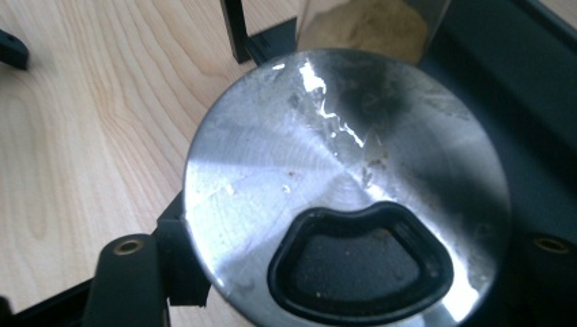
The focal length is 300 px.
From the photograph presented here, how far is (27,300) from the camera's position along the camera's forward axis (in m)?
0.157

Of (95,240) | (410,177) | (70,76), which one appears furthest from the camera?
(70,76)

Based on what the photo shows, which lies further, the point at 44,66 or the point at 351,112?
the point at 44,66

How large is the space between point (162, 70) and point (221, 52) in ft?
0.152

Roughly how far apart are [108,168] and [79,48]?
0.109 metres

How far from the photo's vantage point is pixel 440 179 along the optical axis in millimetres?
70

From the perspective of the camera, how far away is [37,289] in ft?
0.522

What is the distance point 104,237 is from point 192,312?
6.8 cm

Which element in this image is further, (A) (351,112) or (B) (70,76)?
(B) (70,76)

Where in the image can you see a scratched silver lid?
(340, 156)

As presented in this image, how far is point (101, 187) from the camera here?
7.22 inches

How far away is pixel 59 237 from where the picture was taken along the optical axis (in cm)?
17.0

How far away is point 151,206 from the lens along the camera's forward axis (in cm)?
18.0

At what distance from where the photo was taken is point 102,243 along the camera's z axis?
0.170 meters

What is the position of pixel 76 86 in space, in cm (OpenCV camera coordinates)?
(-15.2, -5.5, 21.1)

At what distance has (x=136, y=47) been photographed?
0.231 meters

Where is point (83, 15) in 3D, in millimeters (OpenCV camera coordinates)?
(-167, -121, 240)

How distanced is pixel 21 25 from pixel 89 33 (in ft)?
0.180
